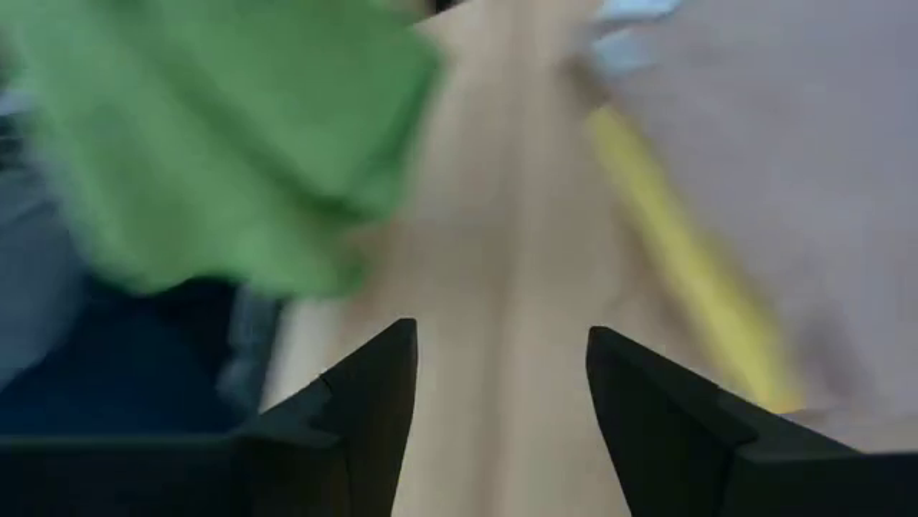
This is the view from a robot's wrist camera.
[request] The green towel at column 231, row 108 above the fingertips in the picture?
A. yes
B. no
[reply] A. yes
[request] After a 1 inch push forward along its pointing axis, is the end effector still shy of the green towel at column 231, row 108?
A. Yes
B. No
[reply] A. Yes
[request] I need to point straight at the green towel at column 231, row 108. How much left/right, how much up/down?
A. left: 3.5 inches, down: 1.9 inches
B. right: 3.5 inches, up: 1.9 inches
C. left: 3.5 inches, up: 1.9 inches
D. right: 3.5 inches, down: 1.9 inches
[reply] C. left: 3.5 inches, up: 1.9 inches
